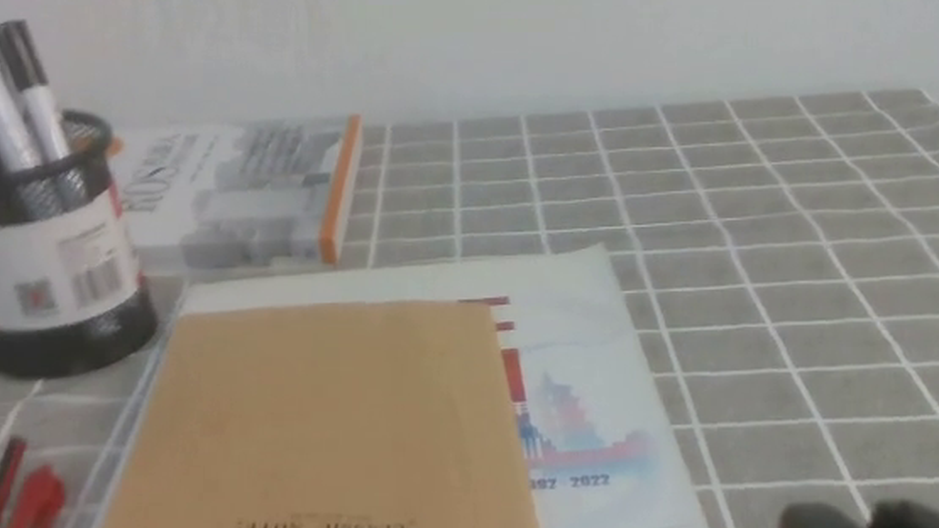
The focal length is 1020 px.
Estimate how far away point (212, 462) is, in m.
0.362
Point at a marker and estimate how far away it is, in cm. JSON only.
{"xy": [12, 41], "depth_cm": 43.1}
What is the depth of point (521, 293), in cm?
48.5
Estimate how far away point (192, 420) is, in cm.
38.5
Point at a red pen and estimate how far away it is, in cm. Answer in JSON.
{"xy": [39, 503], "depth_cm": 37.9}
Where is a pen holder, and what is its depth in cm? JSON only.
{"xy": [39, 261], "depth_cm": 44.7}
